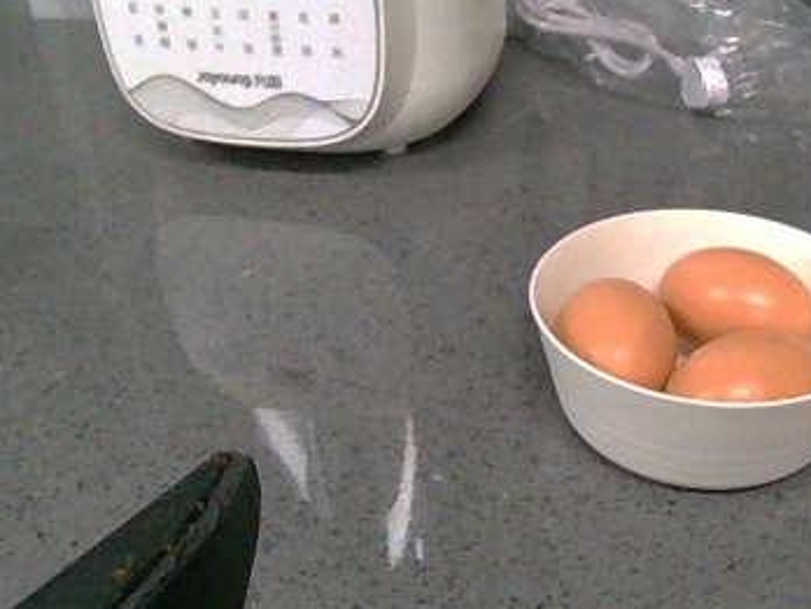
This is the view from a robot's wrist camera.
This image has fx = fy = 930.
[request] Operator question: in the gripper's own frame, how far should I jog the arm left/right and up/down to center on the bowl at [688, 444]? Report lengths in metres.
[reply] right: 0.035 meters; down: 0.112 meters
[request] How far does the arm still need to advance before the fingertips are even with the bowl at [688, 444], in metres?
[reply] approximately 0.136 meters
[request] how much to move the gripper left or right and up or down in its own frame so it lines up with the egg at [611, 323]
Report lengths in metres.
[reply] right: 0.014 meters; down: 0.097 meters
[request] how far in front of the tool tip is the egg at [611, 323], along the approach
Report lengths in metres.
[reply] approximately 0.178 meters
